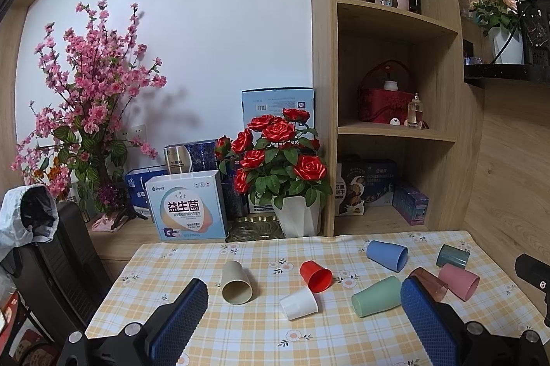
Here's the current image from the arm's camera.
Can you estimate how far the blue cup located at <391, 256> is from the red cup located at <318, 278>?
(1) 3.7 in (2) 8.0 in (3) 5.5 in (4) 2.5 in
(2) 8.0 in
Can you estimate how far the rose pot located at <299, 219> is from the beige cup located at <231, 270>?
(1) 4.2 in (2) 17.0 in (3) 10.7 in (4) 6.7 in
(3) 10.7 in
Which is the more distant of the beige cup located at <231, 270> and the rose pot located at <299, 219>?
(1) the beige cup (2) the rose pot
(2) the rose pot
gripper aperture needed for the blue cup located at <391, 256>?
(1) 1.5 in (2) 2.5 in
(2) 2.5 in
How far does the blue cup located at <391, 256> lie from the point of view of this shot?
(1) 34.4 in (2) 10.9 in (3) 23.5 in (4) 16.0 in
(3) 23.5 in
